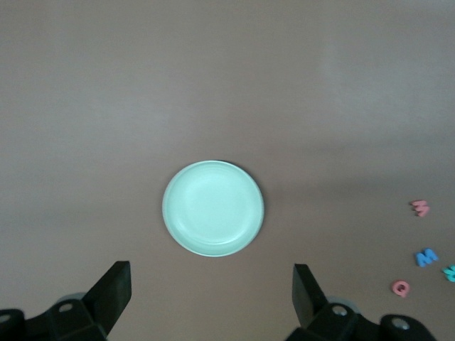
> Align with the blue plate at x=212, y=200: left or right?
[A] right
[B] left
[B] left
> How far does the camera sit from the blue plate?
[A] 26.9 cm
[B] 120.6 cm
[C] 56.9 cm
[C] 56.9 cm
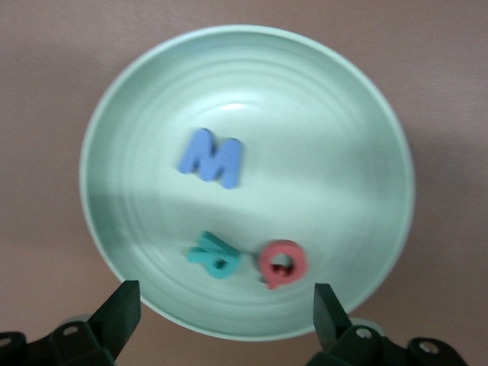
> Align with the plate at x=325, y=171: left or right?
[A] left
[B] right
[B] right
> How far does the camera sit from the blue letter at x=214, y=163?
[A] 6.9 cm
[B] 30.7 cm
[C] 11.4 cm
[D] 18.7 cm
[D] 18.7 cm
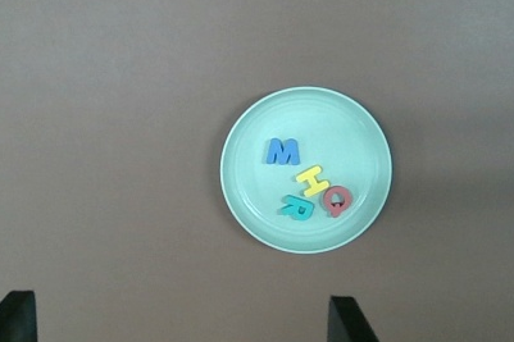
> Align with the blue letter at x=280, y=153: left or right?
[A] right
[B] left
[A] right
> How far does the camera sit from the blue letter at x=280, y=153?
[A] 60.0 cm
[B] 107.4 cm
[A] 60.0 cm
